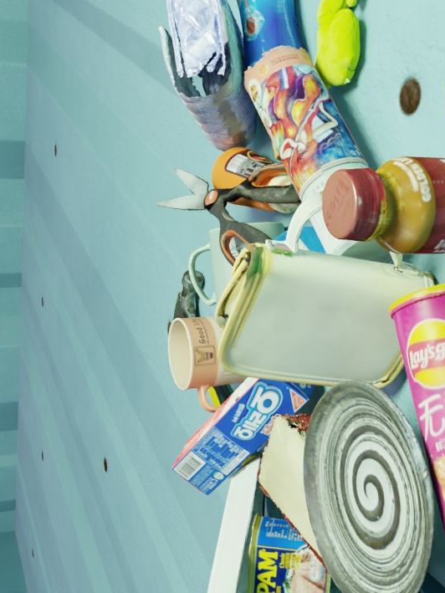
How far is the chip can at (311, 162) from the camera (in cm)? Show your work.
Edges: (284, 46), (340, 255)
True span across the view ≈ 19.5 cm
Apparent span = √((340 - 284)² + (255 - 46)²) = 216 px
Focal length ≈ 770 px
Distance from the camera = focal length × true span / apparent span = 770 × 19.5 / 216 = 69.5 cm
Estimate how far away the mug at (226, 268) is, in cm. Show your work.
Edges: (278, 222), (203, 303)
True span across the view ≈ 12.4 cm
Apparent span = √((278 - 203)² + (303 - 222)²) = 110 px
Distance from the camera = focal length × true span / apparent span = 770 × 12.4 / 110 = 86.8 cm
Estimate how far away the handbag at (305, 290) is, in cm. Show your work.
Edges: (227, 283), (432, 283)
True span across the view ≈ 16.6 cm
Apparent span = 432 - 227 = 205 px
Distance from the camera = focal length × true span / apparent span = 770 × 16.6 / 205 = 62.4 cm
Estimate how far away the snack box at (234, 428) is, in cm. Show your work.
Edges: (294, 382), (193, 486)
True span across the view ≈ 15.8 cm
Apparent span = √((294 - 193)² + (486 - 382)²) = 145 px
Distance from the camera = focal length × true span / apparent span = 770 × 15.8 / 145 = 83.9 cm
